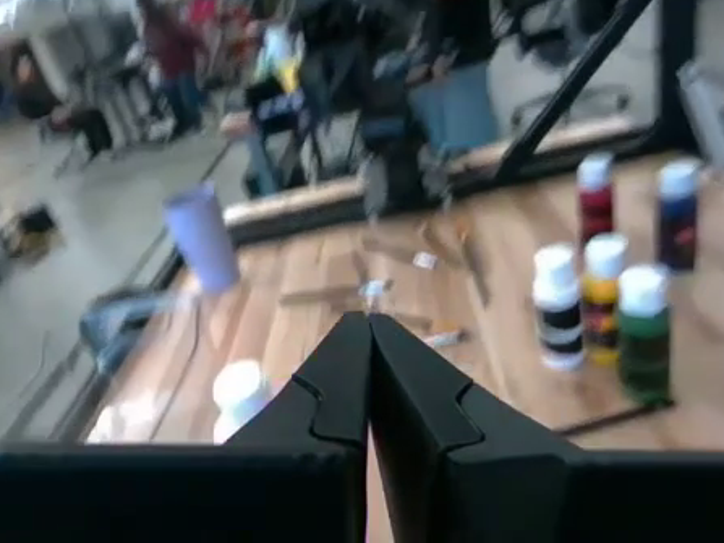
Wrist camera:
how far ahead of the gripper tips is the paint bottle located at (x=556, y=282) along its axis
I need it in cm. 26.4 cm
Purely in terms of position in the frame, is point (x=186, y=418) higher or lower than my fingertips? lower
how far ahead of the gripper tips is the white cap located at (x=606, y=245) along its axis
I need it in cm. 26.9 cm
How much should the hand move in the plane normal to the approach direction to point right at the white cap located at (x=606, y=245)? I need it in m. 0.200 m to the right and 0.069 m down
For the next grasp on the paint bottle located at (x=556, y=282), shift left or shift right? right
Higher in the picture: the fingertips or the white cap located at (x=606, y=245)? the white cap located at (x=606, y=245)
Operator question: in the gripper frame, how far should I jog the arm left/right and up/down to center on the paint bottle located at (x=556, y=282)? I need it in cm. 16.5 cm to the right and 9.7 cm down
